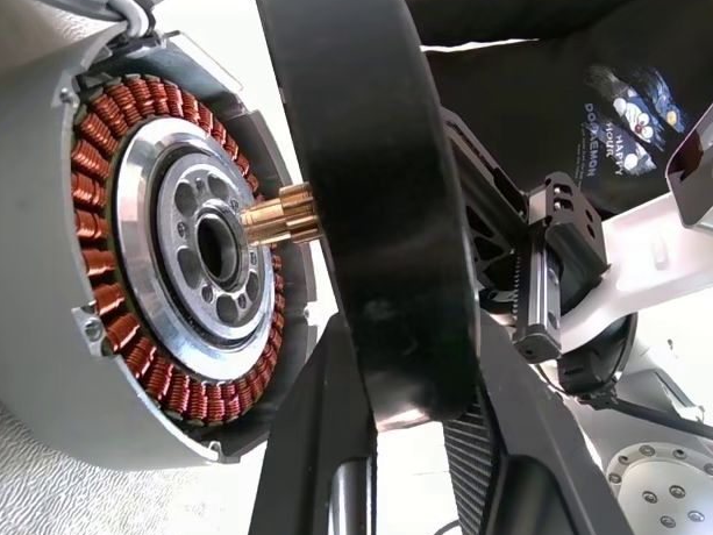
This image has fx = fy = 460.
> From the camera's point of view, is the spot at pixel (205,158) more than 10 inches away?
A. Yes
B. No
B
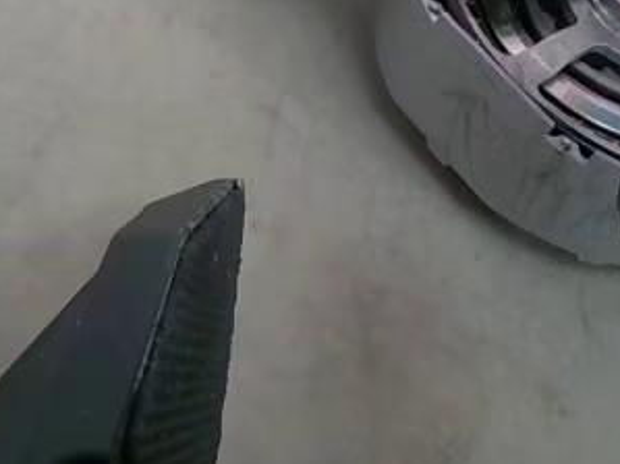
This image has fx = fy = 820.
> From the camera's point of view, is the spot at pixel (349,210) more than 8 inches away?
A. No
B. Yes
A
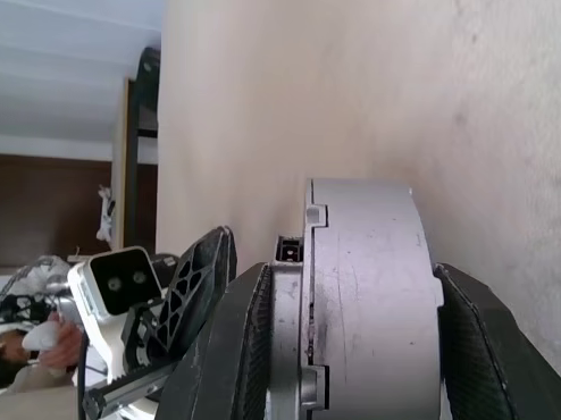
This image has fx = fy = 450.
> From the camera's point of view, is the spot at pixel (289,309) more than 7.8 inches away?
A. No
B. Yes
A
